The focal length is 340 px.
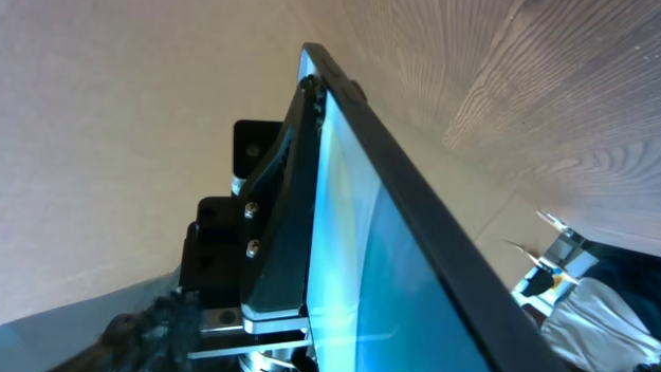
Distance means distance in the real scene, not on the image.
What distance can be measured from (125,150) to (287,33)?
40.0cm

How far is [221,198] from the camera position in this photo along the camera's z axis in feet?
0.532

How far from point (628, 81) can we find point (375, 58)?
1.310 feet

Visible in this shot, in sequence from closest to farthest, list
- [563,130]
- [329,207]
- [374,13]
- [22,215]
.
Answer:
[329,207]
[563,130]
[374,13]
[22,215]

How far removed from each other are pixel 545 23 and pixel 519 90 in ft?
0.419

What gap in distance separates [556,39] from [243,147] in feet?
0.844

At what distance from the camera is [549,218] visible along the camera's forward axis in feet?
2.861

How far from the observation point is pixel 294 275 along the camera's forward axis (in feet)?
0.375

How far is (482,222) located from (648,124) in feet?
2.208

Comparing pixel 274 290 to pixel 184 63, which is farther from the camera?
pixel 184 63

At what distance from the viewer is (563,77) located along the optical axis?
1.010 ft

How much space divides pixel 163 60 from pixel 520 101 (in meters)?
0.498

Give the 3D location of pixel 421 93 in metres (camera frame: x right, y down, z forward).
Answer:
(0.164, -0.167, 0.620)

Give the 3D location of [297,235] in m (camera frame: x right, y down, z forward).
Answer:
(-0.010, 0.016, 0.109)

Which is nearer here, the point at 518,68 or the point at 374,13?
the point at 518,68

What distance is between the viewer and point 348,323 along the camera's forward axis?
0.091 metres

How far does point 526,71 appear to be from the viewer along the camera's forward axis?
33.7cm

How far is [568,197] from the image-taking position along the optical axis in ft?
2.011

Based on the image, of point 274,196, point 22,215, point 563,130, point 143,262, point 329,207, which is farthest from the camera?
point 143,262

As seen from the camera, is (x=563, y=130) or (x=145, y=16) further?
(x=145, y=16)

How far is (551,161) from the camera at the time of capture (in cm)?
51.2

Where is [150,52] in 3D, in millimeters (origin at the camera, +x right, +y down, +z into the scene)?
(-258, -192, 486)

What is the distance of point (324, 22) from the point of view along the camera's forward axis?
0.616m
